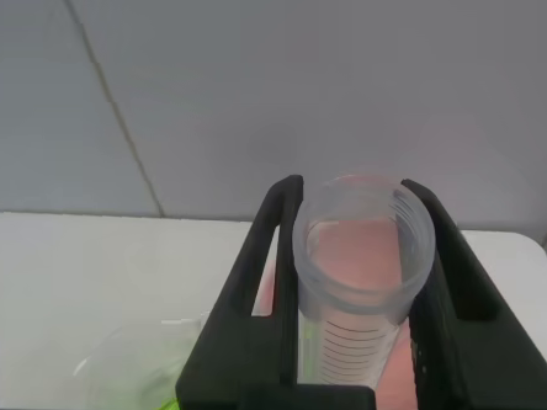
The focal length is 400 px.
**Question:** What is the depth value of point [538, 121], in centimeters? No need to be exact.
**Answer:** around 29 centimeters

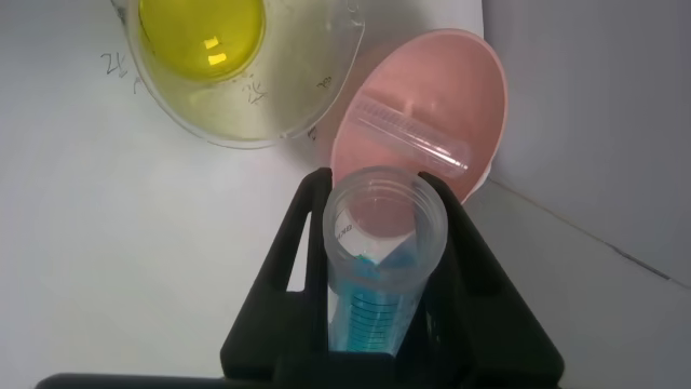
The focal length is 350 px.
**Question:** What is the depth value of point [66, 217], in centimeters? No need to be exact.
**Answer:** around 21 centimeters

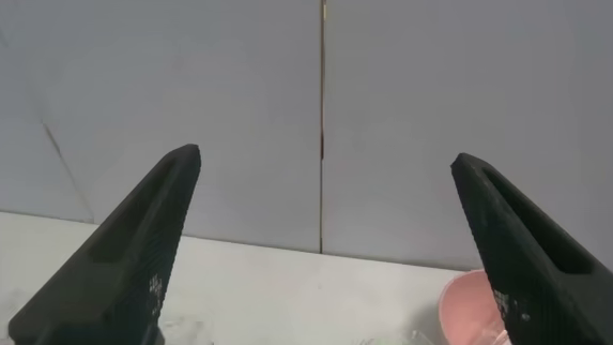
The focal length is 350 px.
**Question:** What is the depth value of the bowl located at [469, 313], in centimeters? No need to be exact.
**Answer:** around 41 centimeters

